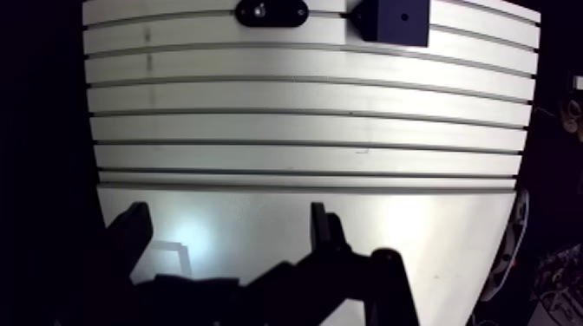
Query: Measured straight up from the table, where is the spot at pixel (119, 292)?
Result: 42.6 cm.
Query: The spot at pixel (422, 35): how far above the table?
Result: 7.3 cm.
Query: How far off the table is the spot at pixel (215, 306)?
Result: 42.9 cm.
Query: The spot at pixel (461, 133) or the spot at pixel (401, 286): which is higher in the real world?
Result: The spot at pixel (401, 286).
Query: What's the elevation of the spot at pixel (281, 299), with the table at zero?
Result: 42.5 cm.
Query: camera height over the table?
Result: 49.8 cm.
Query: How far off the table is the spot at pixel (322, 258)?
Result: 40.0 cm.
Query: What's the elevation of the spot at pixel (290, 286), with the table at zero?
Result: 41.8 cm.
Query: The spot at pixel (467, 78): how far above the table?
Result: 0.0 cm.
